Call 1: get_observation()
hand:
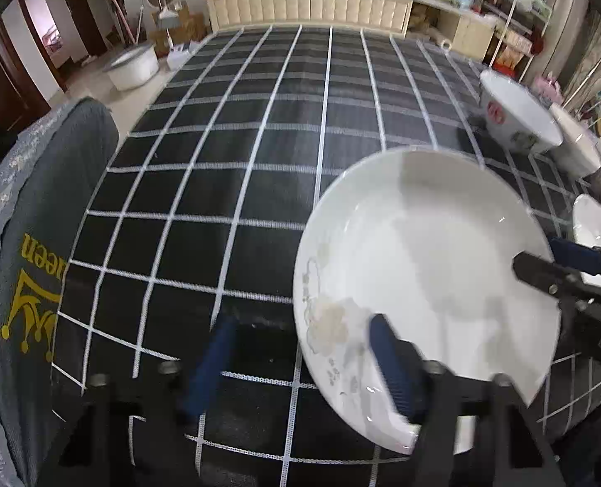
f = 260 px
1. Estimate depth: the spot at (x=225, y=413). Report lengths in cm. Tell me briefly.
Approximately 11.2 centimetres.
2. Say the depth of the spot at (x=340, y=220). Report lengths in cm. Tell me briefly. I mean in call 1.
Depth: 13.8 centimetres.
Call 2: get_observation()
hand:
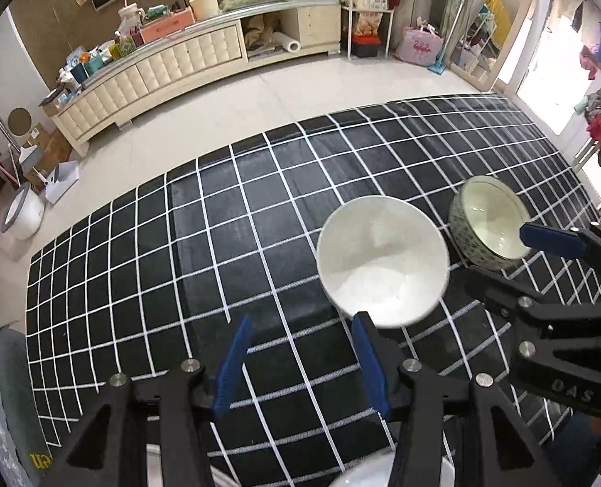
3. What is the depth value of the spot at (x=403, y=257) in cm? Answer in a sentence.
The camera is 23.6 centimetres from the spot at (x=403, y=257).
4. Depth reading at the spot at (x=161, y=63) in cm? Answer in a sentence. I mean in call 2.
Its depth is about 90.9 centimetres.
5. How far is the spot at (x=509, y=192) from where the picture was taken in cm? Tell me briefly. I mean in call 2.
About 21.8 centimetres.
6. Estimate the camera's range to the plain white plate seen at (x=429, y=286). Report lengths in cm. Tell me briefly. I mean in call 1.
Roughly 13.7 centimetres from the viewpoint.
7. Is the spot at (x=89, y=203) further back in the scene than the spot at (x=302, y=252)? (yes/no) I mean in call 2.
Yes
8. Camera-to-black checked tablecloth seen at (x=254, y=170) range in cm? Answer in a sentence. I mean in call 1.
It's 17.8 centimetres away.
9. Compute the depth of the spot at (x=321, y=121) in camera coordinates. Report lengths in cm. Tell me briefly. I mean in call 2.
Around 34.4 centimetres.
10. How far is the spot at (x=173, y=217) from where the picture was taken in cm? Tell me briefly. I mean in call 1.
Close to 16.3 centimetres.
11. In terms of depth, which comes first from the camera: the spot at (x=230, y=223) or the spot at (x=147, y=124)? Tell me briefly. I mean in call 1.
The spot at (x=230, y=223), it seems.
